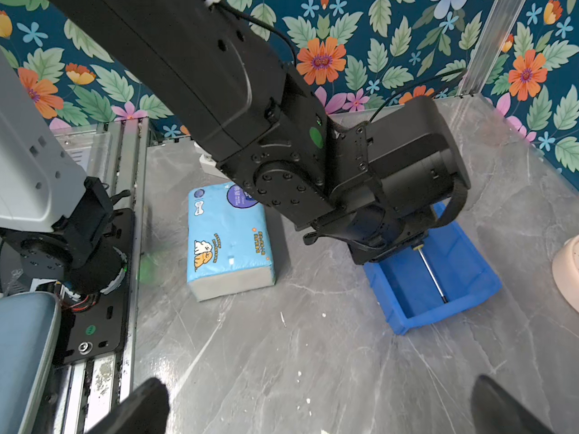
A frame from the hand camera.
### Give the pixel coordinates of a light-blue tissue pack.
(x=228, y=241)

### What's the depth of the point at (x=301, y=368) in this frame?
346mm

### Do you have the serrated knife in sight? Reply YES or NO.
NO

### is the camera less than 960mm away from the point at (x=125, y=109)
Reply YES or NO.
YES

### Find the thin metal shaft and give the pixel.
(x=431, y=274)

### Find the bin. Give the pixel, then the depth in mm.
(x=477, y=256), 343mm

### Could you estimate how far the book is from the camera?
The camera can't see the book from here.

